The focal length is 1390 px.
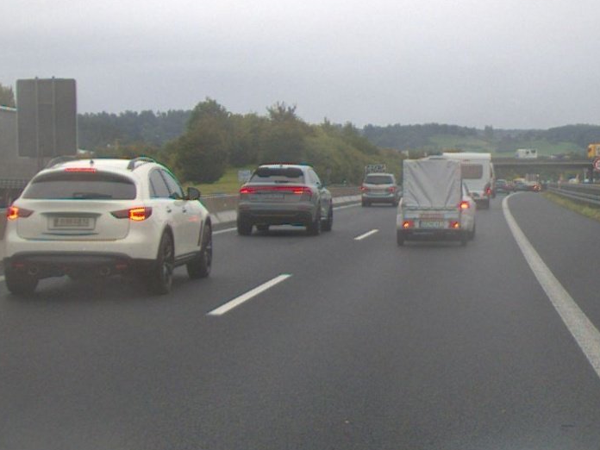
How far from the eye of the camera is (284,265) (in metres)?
23.6

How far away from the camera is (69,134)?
102 ft

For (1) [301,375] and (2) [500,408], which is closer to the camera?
(2) [500,408]

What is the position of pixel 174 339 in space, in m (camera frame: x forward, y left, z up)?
(13.24, 1.14, -1.00)

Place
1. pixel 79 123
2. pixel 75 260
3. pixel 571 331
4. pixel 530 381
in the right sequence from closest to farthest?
pixel 530 381 → pixel 571 331 → pixel 75 260 → pixel 79 123

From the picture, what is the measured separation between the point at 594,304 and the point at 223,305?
4314mm

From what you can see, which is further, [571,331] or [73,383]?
[571,331]

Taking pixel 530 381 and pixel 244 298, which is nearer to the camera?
pixel 530 381

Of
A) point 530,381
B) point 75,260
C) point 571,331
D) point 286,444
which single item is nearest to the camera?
point 286,444

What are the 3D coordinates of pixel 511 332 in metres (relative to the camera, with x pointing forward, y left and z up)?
(13.43, -2.04, -1.00)

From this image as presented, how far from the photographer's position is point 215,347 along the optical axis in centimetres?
1260

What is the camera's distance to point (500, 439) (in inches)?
322

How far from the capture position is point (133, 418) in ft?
29.6

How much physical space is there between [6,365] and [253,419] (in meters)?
3.40

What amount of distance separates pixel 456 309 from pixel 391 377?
5533 millimetres

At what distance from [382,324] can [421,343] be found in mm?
1833

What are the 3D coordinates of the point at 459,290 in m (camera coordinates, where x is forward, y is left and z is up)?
(18.14, -2.07, -0.83)

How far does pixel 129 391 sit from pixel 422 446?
290 centimetres

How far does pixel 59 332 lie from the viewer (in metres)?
13.8

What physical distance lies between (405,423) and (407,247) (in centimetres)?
2067

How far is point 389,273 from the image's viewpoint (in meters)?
21.4

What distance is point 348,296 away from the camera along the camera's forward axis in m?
17.6

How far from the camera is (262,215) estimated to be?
1353 inches
